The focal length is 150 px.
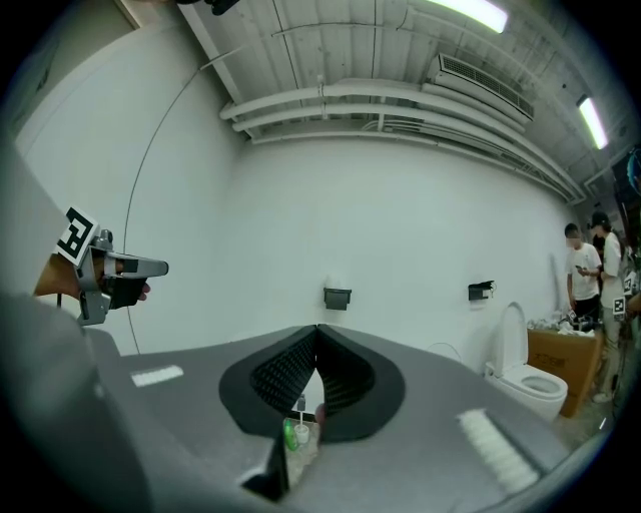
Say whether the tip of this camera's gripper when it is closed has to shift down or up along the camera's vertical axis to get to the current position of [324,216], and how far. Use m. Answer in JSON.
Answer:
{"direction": "up", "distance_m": 0.370}

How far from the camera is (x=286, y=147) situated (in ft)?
5.189

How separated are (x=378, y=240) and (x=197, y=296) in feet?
5.824

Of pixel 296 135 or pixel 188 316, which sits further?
pixel 296 135

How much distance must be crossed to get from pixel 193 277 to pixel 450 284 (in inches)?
91.34

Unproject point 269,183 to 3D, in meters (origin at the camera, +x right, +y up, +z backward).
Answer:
(-0.546, 0.736, -1.485)

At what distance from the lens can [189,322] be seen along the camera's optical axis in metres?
1.104

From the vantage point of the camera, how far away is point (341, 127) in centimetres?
155.4

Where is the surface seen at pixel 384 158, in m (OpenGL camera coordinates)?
(0.658, 0.985, -1.368)

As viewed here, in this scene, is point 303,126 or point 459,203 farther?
point 303,126

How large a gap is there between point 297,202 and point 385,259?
3.042 ft

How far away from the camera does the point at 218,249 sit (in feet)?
4.605

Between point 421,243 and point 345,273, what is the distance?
2.288ft

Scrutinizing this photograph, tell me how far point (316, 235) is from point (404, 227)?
2.476 ft

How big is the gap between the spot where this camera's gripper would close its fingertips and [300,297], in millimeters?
1138

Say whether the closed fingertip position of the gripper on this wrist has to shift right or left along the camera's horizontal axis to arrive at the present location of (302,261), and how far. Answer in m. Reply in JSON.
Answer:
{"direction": "left", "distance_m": 0.145}

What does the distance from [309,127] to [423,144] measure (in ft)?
4.625

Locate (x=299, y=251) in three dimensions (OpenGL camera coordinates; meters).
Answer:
(-0.180, 0.007, -1.272)

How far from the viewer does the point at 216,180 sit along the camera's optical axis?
4.648 ft

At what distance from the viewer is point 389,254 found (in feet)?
3.824

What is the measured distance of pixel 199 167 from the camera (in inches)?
45.88

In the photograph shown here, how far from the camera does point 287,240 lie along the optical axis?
4.294 ft

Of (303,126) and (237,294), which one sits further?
(303,126)

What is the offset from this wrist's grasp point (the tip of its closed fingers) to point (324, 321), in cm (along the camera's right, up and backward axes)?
(2.9, -48.4, -102.0)

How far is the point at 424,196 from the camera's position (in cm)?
122.0
